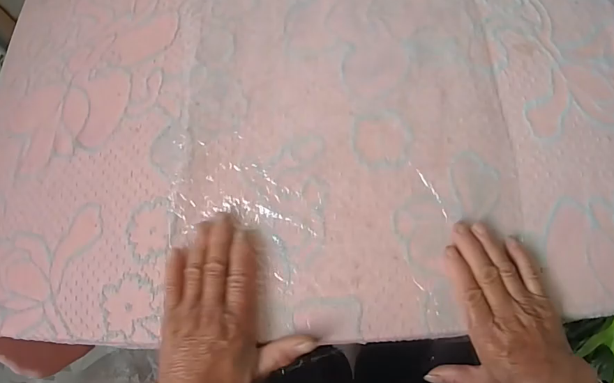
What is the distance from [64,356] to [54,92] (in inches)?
15.04

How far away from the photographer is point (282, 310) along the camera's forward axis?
0.34 m

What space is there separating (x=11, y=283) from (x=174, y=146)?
228 mm

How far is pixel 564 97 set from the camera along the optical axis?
1.230ft

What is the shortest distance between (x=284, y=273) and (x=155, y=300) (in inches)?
4.56

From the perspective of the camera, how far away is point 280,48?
415 mm

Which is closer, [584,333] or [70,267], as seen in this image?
[70,267]

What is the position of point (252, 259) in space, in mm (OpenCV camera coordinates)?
(-44, 55, 342)

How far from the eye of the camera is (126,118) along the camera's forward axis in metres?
0.41

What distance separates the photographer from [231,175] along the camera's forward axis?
37.5 cm

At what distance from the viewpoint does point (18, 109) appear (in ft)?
1.42

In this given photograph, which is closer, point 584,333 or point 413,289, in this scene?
point 413,289

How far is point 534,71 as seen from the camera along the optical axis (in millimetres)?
387

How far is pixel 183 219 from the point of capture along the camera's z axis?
0.36m

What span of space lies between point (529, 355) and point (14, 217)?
20.03 inches

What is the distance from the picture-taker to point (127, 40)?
445mm

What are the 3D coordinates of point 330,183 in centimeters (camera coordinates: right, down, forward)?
(2.0, -0.7, 36.7)

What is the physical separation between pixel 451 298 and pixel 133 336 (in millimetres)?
272

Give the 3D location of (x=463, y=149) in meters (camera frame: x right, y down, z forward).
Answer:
(0.140, -0.040, 0.365)

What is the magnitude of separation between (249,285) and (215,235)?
0.05m
